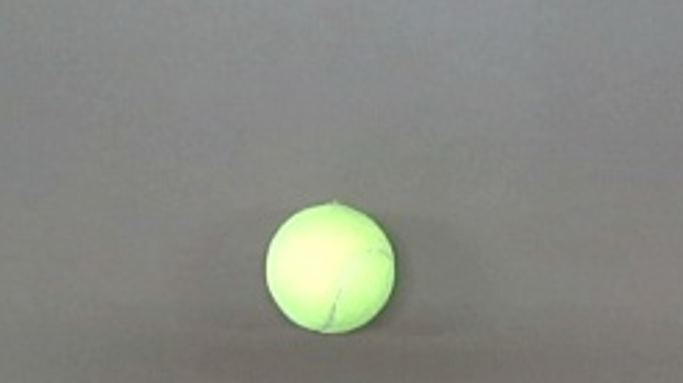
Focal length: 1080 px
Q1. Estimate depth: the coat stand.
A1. Coat stand not found.

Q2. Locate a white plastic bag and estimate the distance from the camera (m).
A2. Not visible.

